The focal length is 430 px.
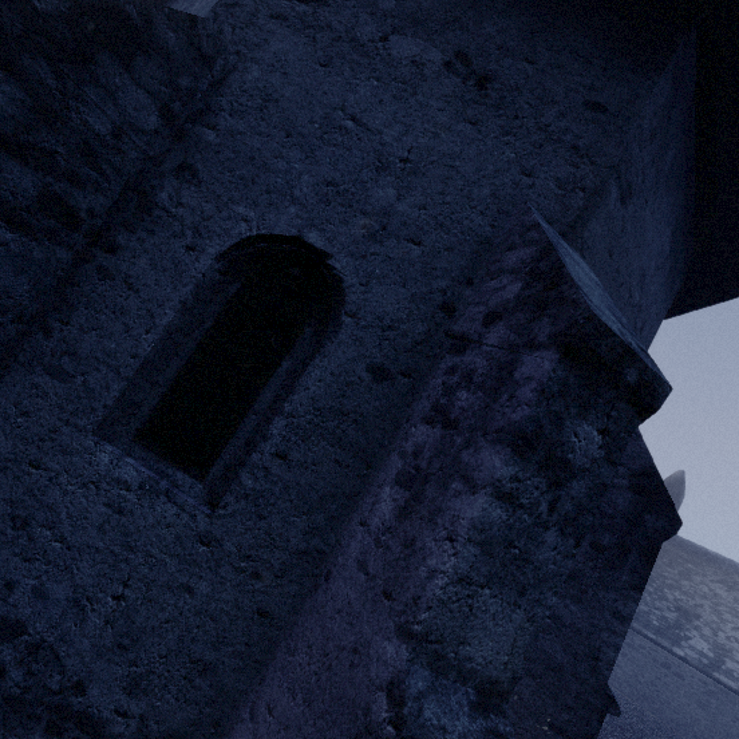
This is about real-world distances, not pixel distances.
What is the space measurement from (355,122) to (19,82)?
205 cm

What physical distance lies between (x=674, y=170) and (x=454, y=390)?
3613 millimetres

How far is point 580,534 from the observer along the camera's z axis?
6.71 ft

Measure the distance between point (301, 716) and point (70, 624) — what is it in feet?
5.42

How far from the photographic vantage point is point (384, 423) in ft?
9.44

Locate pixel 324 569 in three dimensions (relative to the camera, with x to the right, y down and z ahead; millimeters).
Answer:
(-278, 1249, 2600)

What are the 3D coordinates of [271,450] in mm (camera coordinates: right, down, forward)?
(-654, 545, 2830)

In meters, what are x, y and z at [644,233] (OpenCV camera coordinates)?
(2.64, -1.29, 4.17)

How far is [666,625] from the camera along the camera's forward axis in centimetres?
2039

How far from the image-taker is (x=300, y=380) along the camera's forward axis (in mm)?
2931

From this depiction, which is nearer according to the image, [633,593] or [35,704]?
[35,704]

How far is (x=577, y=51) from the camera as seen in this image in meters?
3.52

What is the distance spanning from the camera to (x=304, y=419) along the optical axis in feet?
9.43

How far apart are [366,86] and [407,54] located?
44cm

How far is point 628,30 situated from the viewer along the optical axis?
11.7 feet

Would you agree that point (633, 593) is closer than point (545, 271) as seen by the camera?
No

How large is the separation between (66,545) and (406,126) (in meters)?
3.76

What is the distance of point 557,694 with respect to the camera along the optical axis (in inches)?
158

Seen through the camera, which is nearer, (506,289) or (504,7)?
(506,289)

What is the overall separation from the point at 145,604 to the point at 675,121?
568 centimetres

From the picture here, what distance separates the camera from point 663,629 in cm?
2018

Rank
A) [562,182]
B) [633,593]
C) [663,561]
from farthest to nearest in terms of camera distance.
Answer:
1. [663,561]
2. [633,593]
3. [562,182]

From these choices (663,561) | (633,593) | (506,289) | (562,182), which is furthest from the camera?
(663,561)
